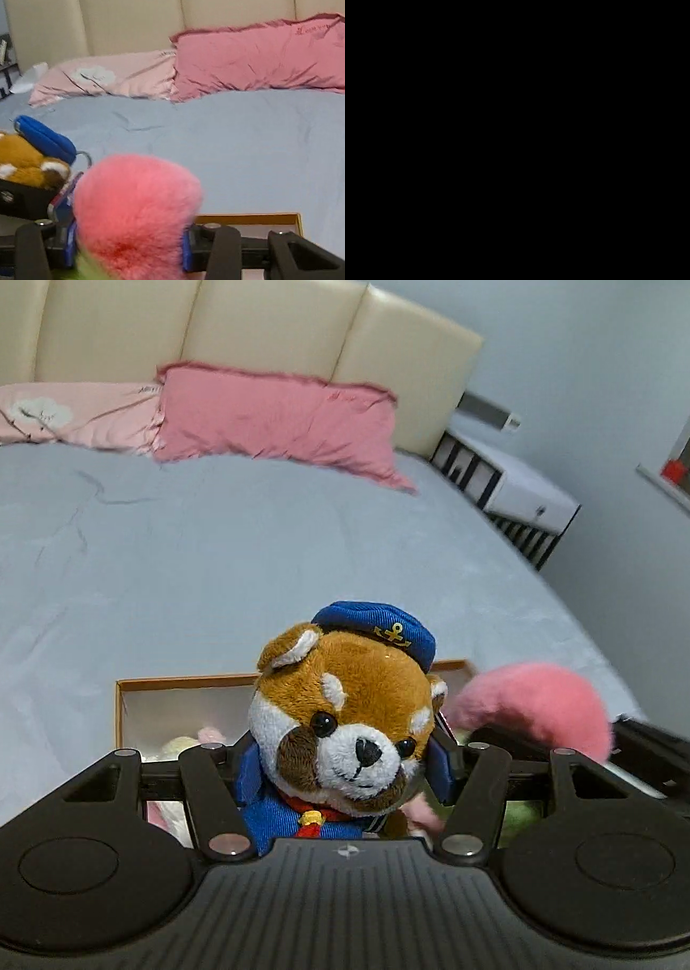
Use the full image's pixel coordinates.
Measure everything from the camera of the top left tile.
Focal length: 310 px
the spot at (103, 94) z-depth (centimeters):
116.1
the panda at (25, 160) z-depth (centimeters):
17.8
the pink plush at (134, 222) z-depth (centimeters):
10.7
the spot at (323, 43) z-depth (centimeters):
99.8
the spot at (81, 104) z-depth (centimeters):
109.9
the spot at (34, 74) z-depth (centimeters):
139.8
